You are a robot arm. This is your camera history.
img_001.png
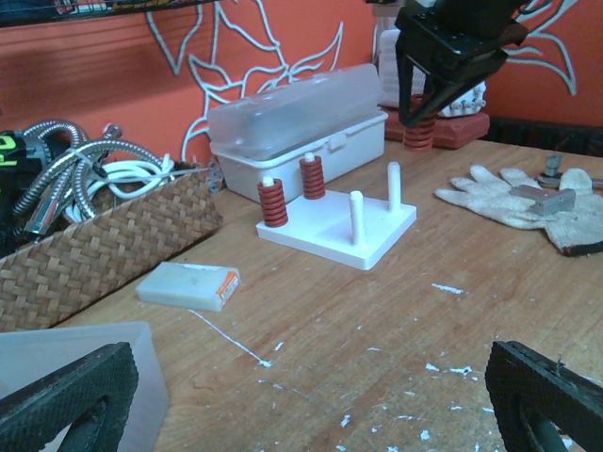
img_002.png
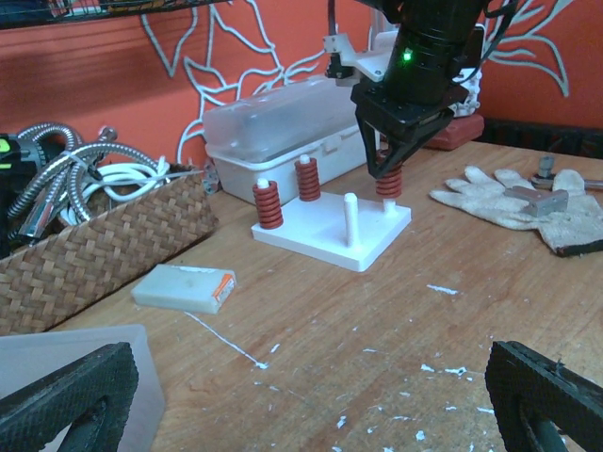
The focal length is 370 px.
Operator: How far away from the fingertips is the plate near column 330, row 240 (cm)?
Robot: 31.3
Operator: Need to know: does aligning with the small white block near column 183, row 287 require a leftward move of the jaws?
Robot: Yes
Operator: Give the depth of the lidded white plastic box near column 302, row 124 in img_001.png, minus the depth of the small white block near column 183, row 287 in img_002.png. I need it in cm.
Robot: 14.3
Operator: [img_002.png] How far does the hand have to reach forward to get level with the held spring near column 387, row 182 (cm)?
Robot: 31.9
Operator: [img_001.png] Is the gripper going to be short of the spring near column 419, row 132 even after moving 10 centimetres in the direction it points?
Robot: Yes
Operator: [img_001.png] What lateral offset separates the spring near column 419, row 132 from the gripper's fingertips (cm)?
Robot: 11.0 to the right
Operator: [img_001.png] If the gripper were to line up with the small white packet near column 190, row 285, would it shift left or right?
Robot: left
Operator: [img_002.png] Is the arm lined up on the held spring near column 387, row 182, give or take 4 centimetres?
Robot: No
